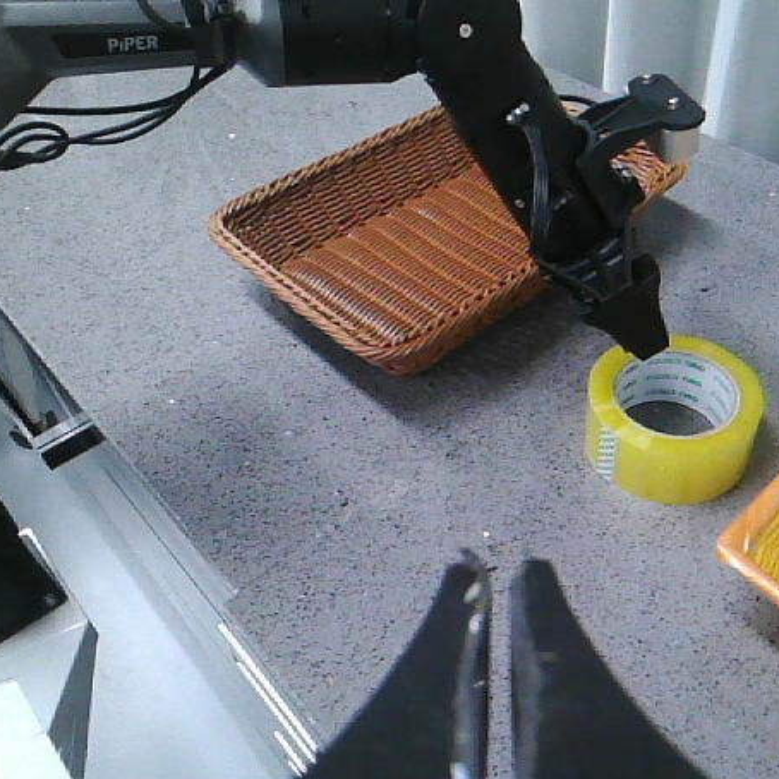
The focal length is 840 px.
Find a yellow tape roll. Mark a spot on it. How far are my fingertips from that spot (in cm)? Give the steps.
Where the fingertips would meet: pixel (495, 621), depth ≈ 11.7 cm
Yellow tape roll: pixel (652, 464), depth ≈ 51.9 cm
Ahead = object depth − fingertip depth = 51.9 − 11.7 = 40.2 cm
Right of the fingertips ≈ 9.9 cm
Down from the fingertips ≈ 1.2 cm
Distance = √(ahead² + right² + down²) = √(40.2² + 9.9² + 1.2²) = 41.4 cm
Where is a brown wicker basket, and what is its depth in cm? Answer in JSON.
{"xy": [390, 244], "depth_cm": 72.8}
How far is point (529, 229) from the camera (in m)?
0.478
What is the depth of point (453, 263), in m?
0.706
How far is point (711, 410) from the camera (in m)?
0.584
